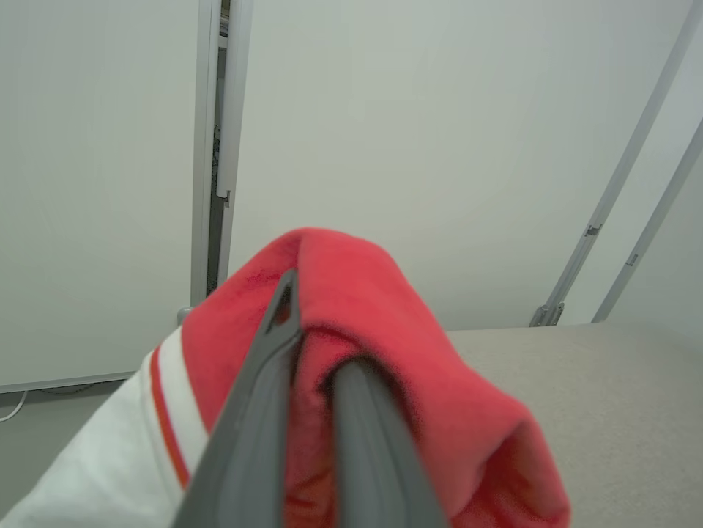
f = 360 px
Estimate the distance from the camera to the surface at 105,317. (Unit: mm) Return JSON.
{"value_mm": 667}
Okay, how far behind the surface at 457,147 does the surface at 676,195 sit in mm? Return JSON.
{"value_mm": 156}
What depth does the camera see the surface at 128,20 at in mm? Return JSON.
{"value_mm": 472}
Tell me the distance between the surface at 105,317 and the surface at 457,147. (Unit: mm) Return JSON.
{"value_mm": 821}
What distance separates the surface at 600,386 from the camera in mm? Return JSON.
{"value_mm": 585}
How far does the camera sit from the surface at 597,484 in mm? Return JSON.
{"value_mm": 411}
Say the depth of the surface at 676,331. (Unit: mm) Return JSON.
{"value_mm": 941}
how far apart the surface at 128,20 and the surface at 597,484
(Unit: mm) Return JSON.
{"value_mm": 847}
